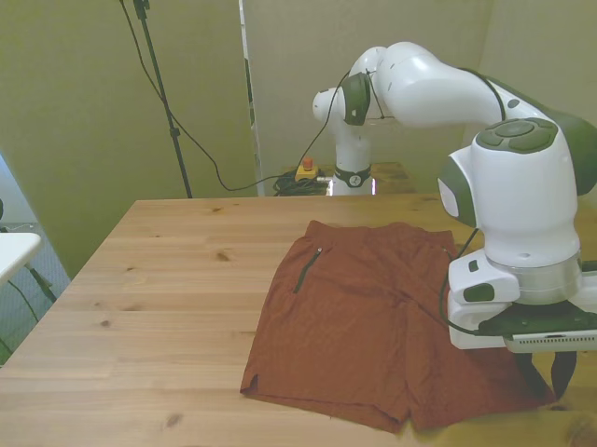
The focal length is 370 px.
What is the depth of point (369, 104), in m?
0.731
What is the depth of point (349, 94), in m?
0.728
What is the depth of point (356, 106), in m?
0.728
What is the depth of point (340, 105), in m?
0.758
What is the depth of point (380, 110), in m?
0.739
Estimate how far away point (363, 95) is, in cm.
71.0
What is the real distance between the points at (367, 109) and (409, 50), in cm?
15.3
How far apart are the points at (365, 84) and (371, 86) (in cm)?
1.9
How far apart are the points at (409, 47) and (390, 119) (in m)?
0.171
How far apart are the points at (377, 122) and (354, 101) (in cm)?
7.6
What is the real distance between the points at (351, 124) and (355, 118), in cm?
2.1
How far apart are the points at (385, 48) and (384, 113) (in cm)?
13.0
